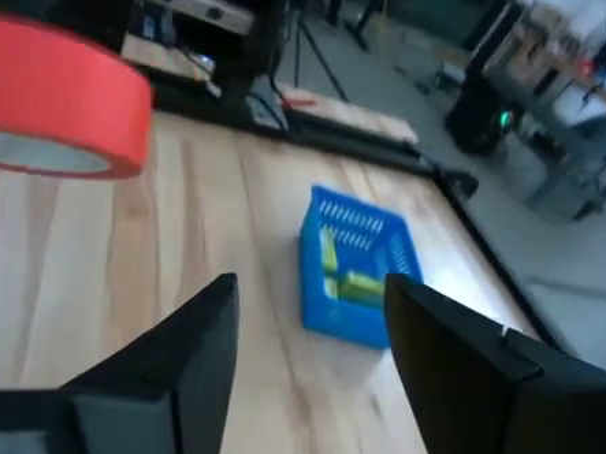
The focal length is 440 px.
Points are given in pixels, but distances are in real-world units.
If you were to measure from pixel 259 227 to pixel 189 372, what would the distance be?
396mm

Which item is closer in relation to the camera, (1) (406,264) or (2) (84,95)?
(2) (84,95)

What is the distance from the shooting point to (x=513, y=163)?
12.276ft

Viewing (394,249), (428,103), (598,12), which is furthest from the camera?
(428,103)

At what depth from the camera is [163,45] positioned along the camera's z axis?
62.0 cm

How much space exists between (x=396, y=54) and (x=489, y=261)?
4462 mm

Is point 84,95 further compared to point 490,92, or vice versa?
point 490,92

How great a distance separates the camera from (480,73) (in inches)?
143.28

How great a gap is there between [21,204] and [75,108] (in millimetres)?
308

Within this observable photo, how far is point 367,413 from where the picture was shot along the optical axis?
360 mm

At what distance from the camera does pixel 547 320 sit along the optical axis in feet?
1.82

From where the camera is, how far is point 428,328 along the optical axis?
90 millimetres

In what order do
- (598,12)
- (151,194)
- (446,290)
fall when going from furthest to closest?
1. (598,12)
2. (446,290)
3. (151,194)

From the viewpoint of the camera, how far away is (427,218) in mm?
640

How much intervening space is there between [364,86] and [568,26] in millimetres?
1515

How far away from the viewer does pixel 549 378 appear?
6.3 centimetres

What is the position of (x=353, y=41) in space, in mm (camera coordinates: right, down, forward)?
(492, -1816, 4378)

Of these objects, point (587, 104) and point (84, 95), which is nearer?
point (84, 95)

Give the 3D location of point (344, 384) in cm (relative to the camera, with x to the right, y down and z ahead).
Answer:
(3.3, 13.0, 37.0)

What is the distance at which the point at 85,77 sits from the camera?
3.78 inches

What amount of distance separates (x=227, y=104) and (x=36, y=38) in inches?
19.09

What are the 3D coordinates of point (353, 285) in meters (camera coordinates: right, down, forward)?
(0.047, 0.054, 0.421)

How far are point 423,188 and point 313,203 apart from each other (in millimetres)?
318
